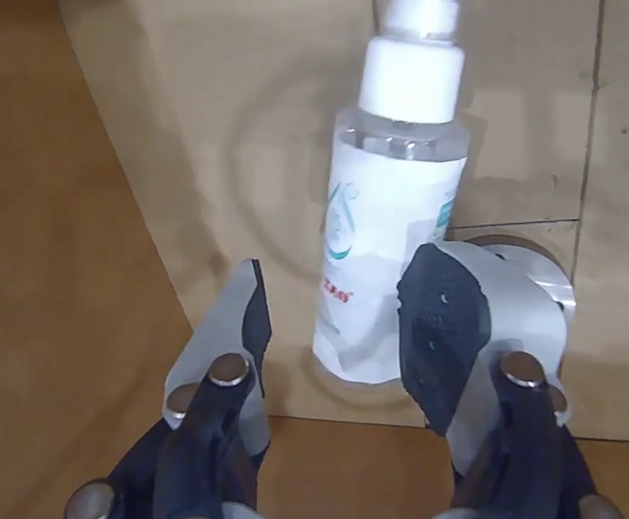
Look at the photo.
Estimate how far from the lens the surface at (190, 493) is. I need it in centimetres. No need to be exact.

6 cm

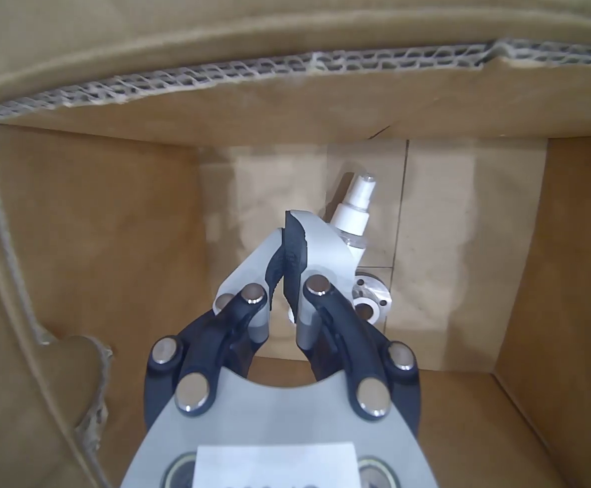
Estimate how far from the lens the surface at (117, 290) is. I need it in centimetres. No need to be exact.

13 cm

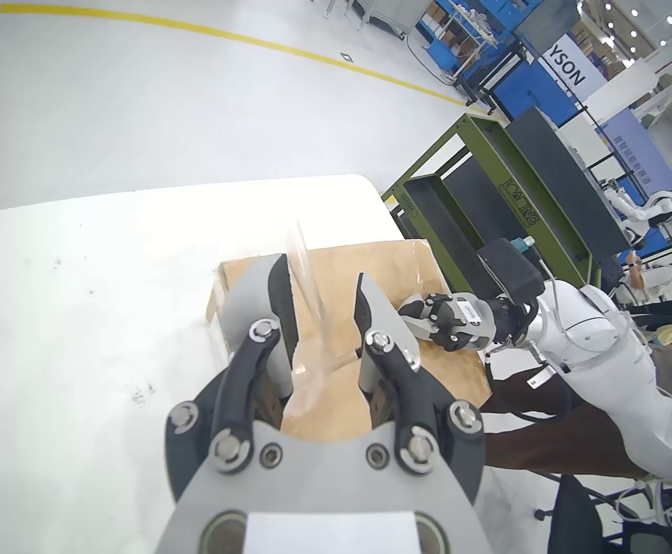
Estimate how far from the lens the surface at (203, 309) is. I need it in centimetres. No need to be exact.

35 cm

